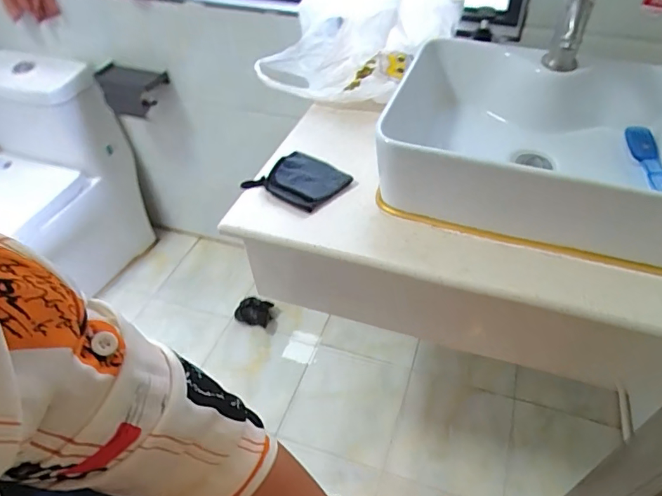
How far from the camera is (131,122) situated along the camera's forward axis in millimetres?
1205

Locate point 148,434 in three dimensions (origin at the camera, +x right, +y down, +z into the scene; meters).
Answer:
(-0.106, 0.110, 0.277)

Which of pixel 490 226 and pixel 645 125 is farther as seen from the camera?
pixel 645 125

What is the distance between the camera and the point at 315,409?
48.36 inches

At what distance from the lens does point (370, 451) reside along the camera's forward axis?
3.795 ft

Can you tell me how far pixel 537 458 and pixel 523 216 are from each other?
78.3 cm

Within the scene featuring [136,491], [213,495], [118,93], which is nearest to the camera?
[136,491]

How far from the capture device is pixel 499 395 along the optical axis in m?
1.23

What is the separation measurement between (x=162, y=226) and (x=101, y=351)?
1417 mm

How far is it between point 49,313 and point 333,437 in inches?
42.04

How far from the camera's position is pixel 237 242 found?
1.54 meters

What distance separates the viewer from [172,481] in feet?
1.02

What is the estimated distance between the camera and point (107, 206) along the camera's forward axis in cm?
138.2

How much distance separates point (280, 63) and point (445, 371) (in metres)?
0.92

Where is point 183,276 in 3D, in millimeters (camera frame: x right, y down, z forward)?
(-474, 93, 1519)

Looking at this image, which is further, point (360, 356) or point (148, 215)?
point (148, 215)

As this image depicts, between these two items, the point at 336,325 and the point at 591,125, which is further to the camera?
the point at 336,325

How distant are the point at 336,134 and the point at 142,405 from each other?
0.63m

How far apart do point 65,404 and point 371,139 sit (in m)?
0.66

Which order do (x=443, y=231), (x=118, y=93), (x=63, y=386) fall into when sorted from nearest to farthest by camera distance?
(x=63, y=386) → (x=443, y=231) → (x=118, y=93)

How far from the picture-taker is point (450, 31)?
92.6cm

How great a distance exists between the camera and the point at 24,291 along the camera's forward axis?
0.708 ft

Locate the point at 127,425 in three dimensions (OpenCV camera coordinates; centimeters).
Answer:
(-11.2, 9.8, 26.3)
